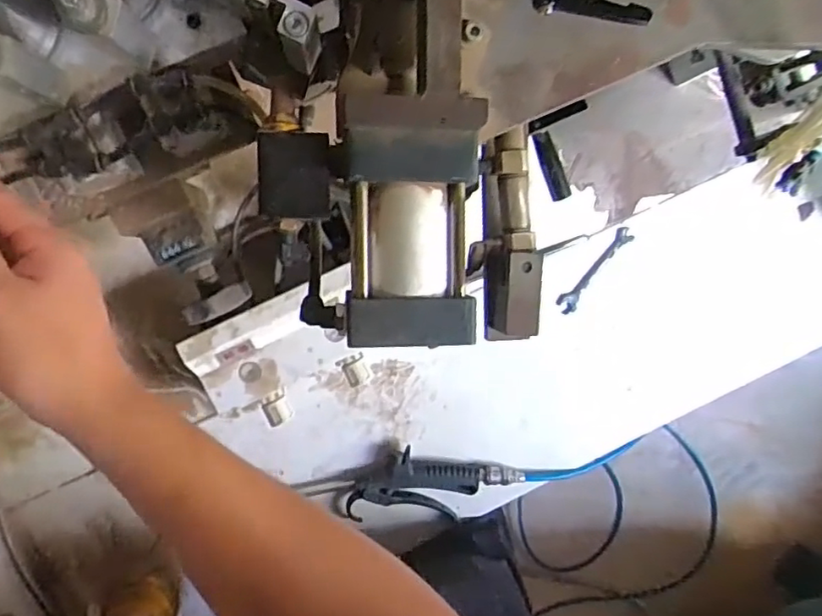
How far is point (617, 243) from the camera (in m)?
0.74
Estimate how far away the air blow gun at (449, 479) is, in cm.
73.9
